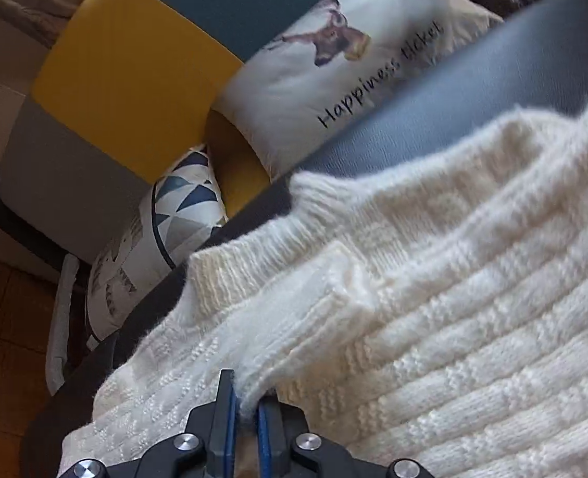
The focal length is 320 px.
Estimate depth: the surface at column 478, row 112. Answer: Somewhere near 16.9 cm.
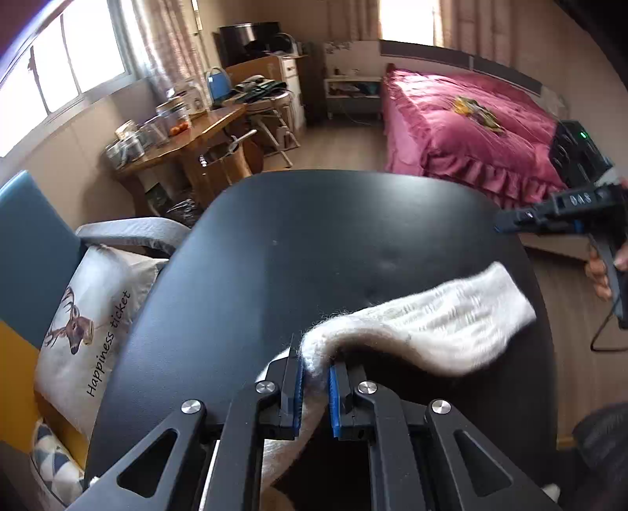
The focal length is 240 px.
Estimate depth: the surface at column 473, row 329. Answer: Somewhere near 16.9 cm.
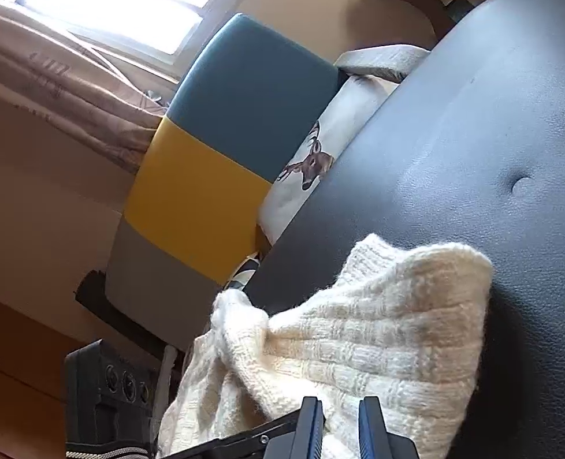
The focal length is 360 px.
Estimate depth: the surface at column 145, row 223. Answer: Somewhere near 113.6 cm.
